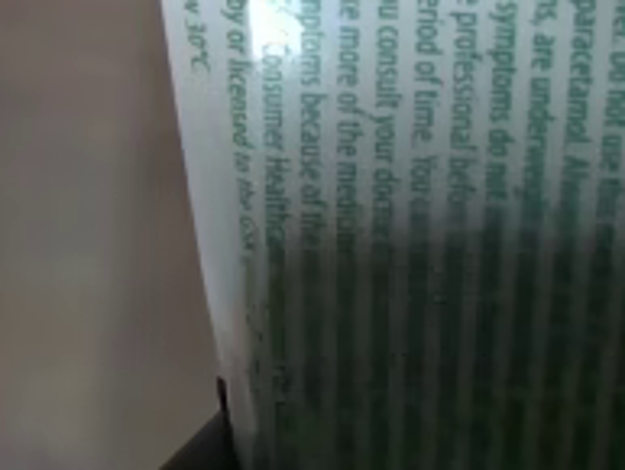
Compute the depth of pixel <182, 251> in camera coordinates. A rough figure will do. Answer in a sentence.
I'd say 8 inches.

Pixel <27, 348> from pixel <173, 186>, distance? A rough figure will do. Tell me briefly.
About 2 inches, straight-line.

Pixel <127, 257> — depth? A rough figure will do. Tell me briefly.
8 inches or so.

